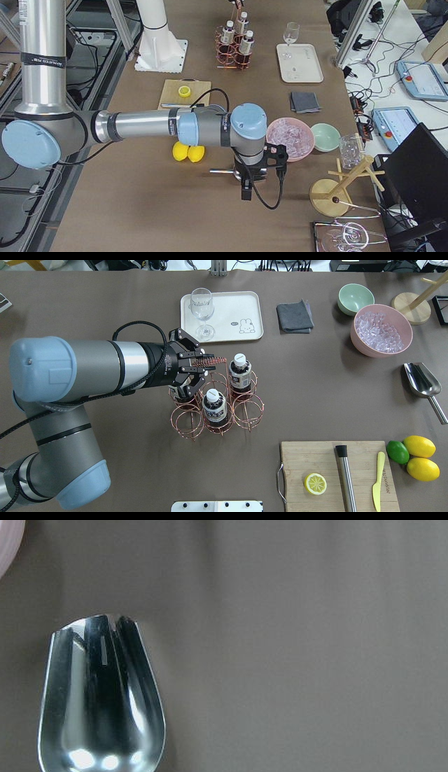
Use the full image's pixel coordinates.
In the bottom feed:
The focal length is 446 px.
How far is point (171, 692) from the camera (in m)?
0.385
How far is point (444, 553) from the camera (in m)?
0.406
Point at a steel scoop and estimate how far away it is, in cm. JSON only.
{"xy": [104, 706], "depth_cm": 35.4}
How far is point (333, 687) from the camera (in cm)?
39.2
